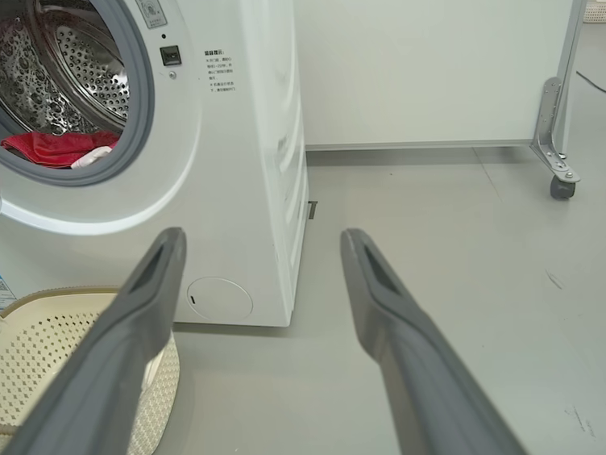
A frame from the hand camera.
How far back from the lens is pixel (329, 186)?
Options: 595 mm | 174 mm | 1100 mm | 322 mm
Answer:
1100 mm
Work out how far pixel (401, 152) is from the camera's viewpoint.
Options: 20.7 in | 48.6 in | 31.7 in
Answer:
48.6 in
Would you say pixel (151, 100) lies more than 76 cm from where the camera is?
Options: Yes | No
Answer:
No
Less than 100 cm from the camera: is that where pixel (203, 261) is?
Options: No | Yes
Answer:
Yes
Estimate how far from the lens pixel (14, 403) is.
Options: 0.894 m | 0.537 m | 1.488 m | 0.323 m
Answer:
0.537 m
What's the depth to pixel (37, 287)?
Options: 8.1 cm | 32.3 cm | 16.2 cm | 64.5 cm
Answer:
64.5 cm
